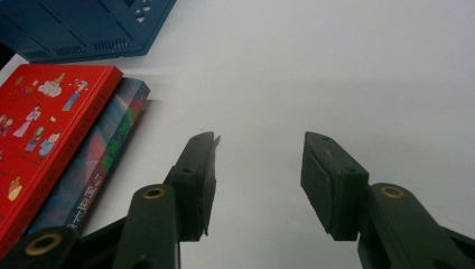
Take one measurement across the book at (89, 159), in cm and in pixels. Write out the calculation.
Real size: about 2.9 cm
Edges: (77, 152), (107, 171)
Size in the image = sqrt((107 - 77)^2 + (171 - 152)^2) = 36 px
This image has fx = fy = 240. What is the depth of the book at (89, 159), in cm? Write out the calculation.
Distance = focal length * real size / size in the image = 240 * 2.9 / 36 = 19.3 cm
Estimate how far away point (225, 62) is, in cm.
23.8
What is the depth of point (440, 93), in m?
0.15
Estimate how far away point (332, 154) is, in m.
0.08
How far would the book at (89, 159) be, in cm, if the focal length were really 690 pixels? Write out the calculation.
Distance = focal length * real size / size in the image = 690 * 2.9 / 36 = 55.6 cm
